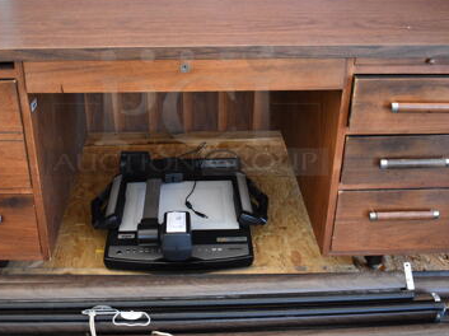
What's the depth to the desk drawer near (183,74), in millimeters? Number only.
2028
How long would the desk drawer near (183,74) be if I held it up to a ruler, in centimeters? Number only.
78.5
